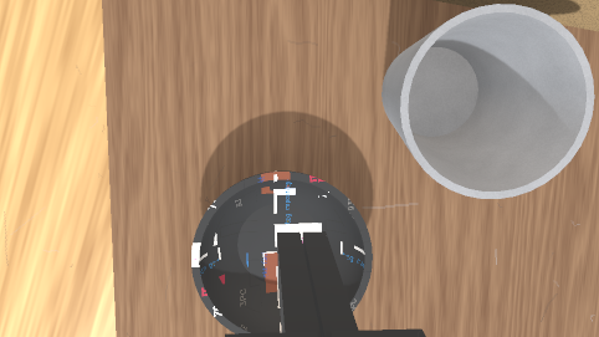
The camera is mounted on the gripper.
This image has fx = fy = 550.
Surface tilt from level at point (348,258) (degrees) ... 51°
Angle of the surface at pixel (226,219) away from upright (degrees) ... 45°
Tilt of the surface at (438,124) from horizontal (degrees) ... 0°
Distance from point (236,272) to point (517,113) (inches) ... 6 in
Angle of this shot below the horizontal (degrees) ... 78°
